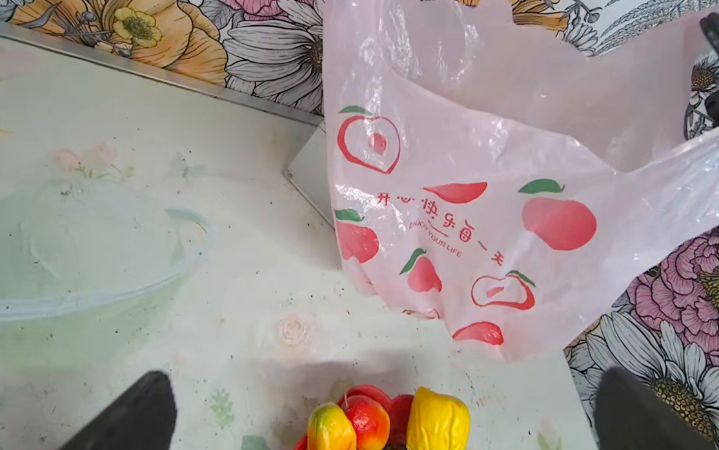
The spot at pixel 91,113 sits 54.5 cm from the camera.
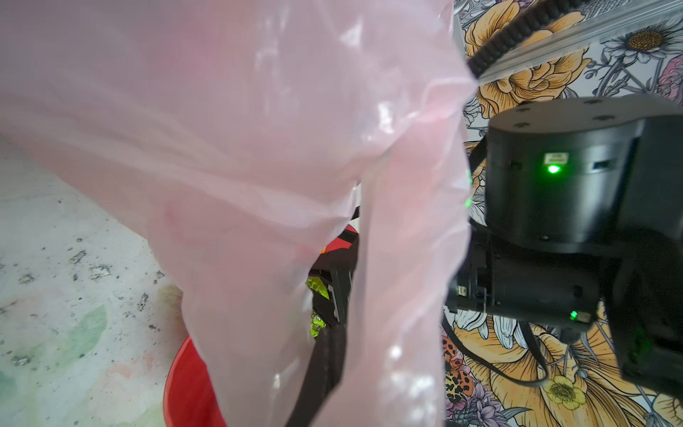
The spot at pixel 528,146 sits 10.5 cm from the camera.
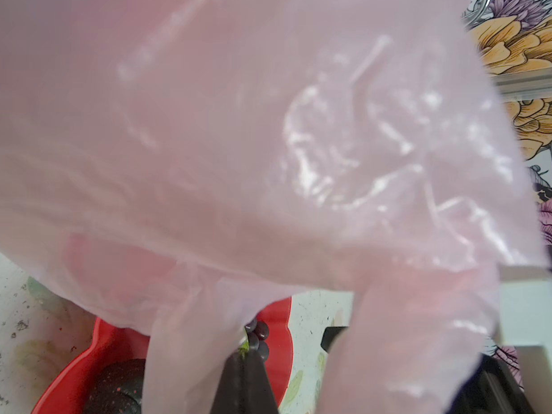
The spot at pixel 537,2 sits 50.9 cm from the camera.
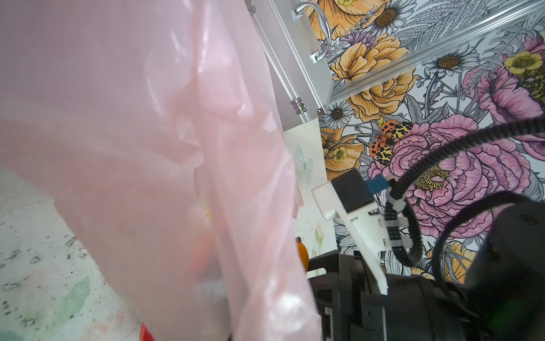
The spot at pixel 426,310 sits 13.5 cm from the camera.
